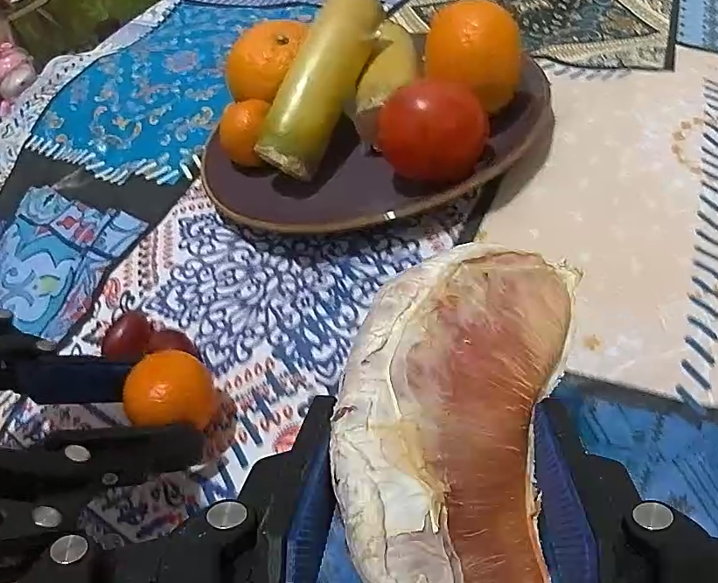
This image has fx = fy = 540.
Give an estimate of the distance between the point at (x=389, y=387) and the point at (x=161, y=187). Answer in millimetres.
It comes to 251 millimeters.
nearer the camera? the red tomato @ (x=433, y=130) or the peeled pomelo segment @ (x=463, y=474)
The nearer one is the peeled pomelo segment.
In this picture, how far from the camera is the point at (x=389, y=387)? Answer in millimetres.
Maybe 105 millimeters.
